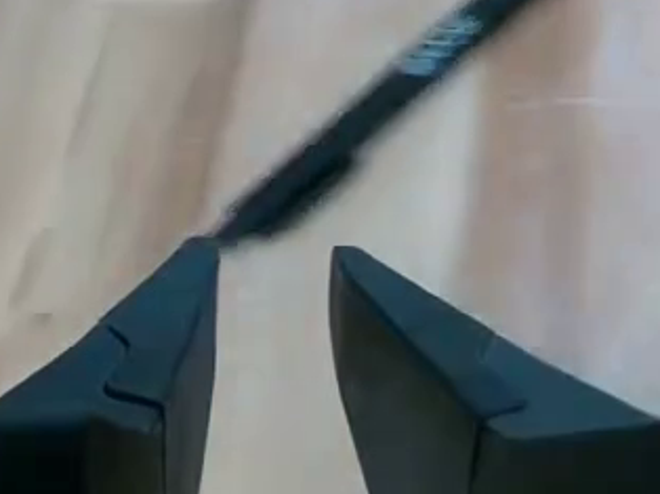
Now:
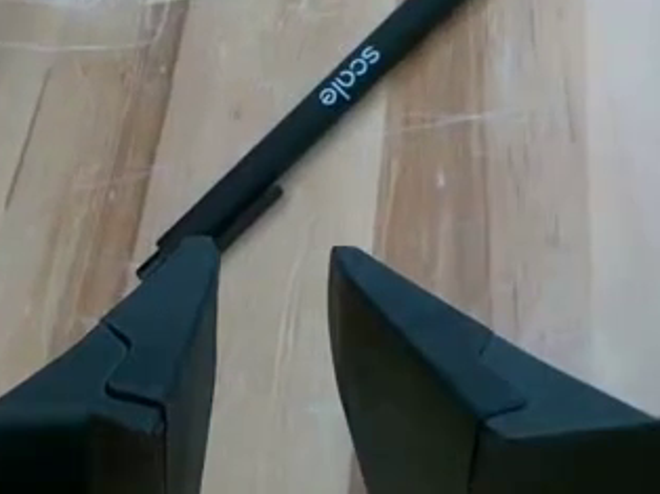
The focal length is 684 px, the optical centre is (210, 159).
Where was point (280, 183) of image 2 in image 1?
[355, 155]
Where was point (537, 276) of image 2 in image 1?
[633, 271]
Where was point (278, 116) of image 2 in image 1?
[357, 84]
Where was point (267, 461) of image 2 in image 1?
[339, 435]
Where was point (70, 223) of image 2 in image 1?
[134, 182]
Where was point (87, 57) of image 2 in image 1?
[150, 9]
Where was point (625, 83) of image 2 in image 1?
out of view
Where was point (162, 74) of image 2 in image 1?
[232, 32]
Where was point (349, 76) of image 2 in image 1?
[439, 48]
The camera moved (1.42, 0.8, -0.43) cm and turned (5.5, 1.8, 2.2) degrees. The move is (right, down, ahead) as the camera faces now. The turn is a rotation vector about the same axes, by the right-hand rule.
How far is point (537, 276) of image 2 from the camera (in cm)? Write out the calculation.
In image 1: (633, 271)
Lens distortion: small
Without the rotation = (633, 271) rotated by (-5.5, -1.8, -2.2) degrees = (617, 321)
Shift in x = 617 - 537 = 80 px
Pixels from centre = 617 - 210 = 407 px
Depth = (focal length * move right - pixels from centre * move ahead) / shift = (684 * 1.42 - 407 * (-0.43)) / 80 = (971.28 - (-175.01)) / 80 = 1146.29 / 80 = 14.3 cm
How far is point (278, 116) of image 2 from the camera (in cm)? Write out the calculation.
In image 1: (357, 84)
Lens distortion: small
Without the rotation = (357, 84) rotated by (-5.5, -1.8, -2.2) degrees = (332, 145)
Shift in x = 332 - 278 = 54 px
Pixels from centre = 332 - 210 = 122 px
Depth = (focal length * move right - pixels from centre * move ahead) / shift = (684 * 1.42 - 122 * (-0.43)) / 54 = (971.28 - (-52.46)) / 54 = 1023.74 / 54 = 19.0 cm
